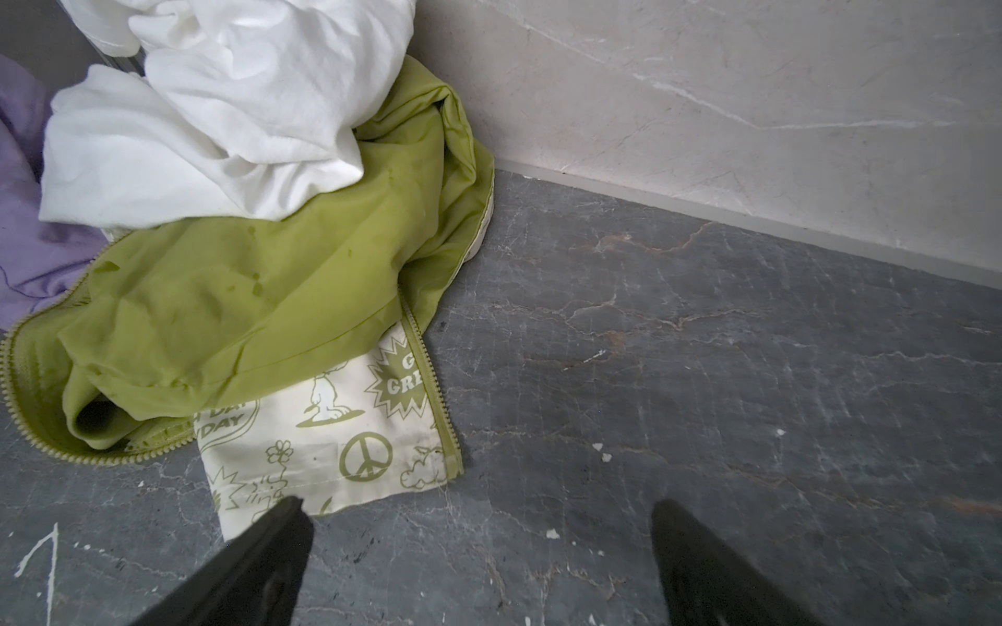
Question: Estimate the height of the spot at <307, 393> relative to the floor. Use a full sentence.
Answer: Relative to the floor, the height of the spot at <307, 393> is 21 millimeters.

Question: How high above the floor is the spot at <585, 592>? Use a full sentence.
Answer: The spot at <585, 592> is 0 millimeters above the floor.

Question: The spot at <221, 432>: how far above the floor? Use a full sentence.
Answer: Measured up from the floor, the spot at <221, 432> is at 23 millimeters.

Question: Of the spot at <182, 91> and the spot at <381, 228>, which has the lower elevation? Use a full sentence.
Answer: Of the spot at <182, 91> and the spot at <381, 228>, the spot at <381, 228> is lower.

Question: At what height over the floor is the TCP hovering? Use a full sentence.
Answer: The fingertips are 116 millimeters off the floor.

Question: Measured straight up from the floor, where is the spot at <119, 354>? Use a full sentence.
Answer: The spot at <119, 354> is 79 millimeters above the floor.

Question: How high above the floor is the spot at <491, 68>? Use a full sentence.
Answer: Relative to the floor, the height of the spot at <491, 68> is 66 millimeters.

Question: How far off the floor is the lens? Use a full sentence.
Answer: The camera is 222 millimeters above the floor.

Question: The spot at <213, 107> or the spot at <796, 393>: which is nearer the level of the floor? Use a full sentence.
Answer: The one that's lower is the spot at <796, 393>.

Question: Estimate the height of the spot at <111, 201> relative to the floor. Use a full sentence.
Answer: The spot at <111, 201> is 95 millimeters above the floor.

